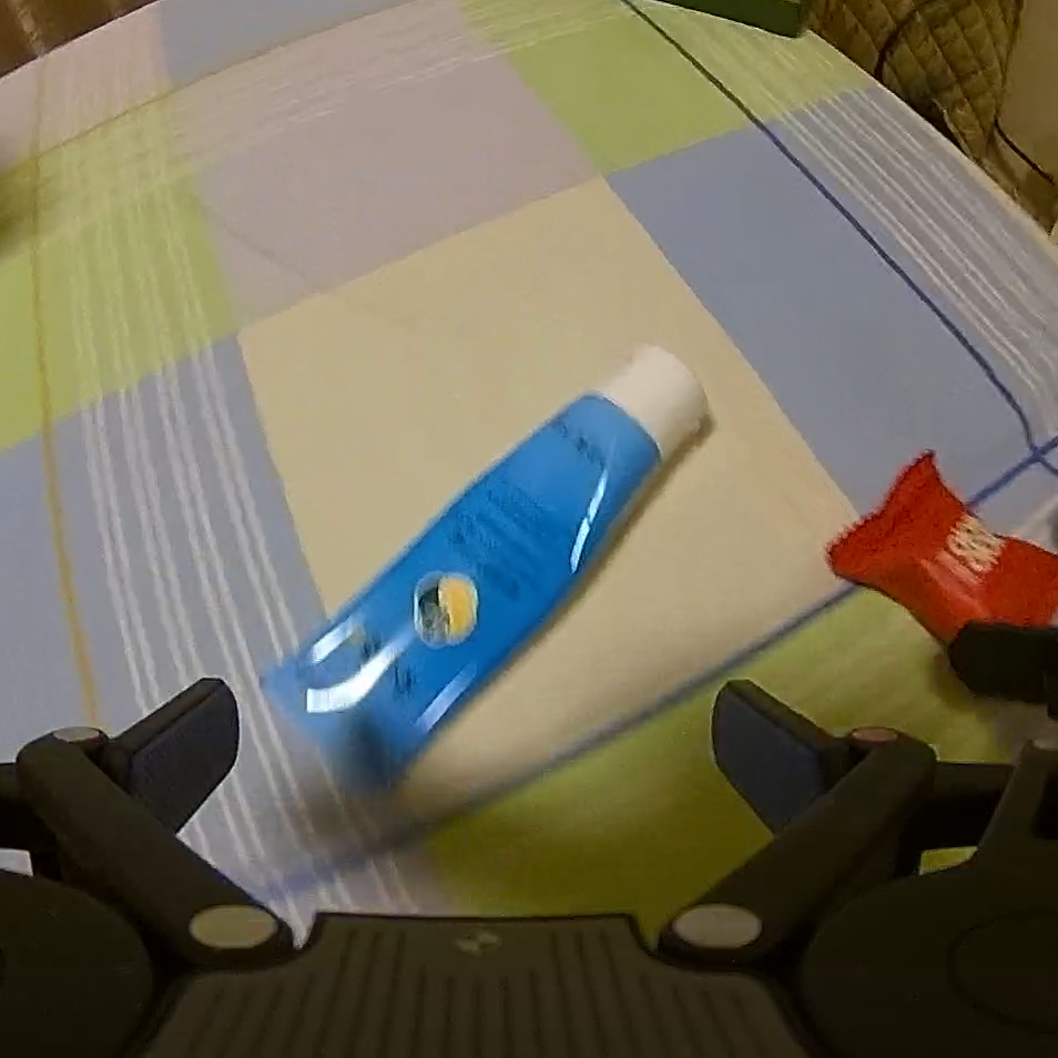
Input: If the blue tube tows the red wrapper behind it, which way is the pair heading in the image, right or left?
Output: Left.
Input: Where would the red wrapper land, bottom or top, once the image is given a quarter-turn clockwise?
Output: Bottom.
